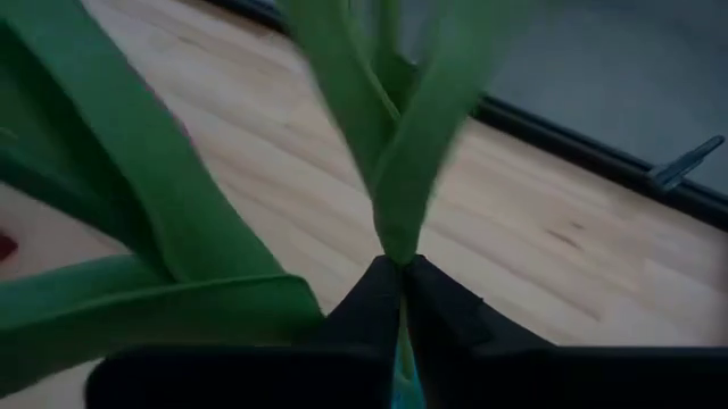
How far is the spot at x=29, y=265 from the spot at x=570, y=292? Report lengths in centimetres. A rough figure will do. 40 cm
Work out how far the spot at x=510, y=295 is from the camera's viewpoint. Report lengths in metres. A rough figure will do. 0.27 m
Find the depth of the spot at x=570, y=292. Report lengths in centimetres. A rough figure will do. 28 cm
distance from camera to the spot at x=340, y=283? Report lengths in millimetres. 271 mm
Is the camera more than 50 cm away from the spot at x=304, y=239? no
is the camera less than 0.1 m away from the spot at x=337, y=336 yes
